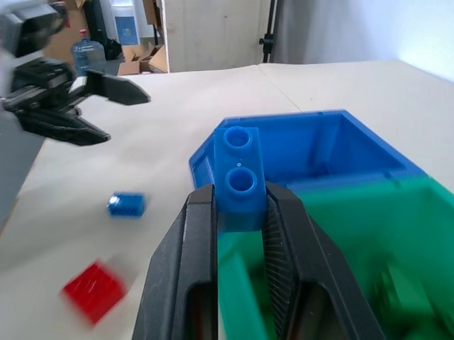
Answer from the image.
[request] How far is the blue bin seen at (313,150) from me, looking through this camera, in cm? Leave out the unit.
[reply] 31.8
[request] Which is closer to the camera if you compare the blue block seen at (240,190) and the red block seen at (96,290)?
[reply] blue block
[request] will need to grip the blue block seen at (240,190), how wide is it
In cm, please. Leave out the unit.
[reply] 1.6
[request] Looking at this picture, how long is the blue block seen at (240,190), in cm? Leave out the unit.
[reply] 3.7
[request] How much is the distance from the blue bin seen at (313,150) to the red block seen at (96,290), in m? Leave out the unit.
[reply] 0.251
